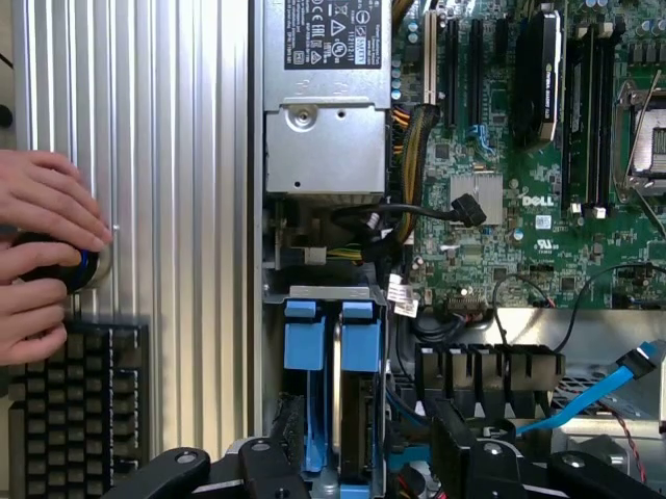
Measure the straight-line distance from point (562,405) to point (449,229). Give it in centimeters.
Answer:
About 16.2 centimeters
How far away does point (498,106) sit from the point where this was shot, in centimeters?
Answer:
About 35.2 centimeters
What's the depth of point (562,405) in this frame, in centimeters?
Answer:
About 30.0 centimeters
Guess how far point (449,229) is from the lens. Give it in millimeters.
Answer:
About 359 millimeters
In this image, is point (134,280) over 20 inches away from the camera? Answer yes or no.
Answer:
No
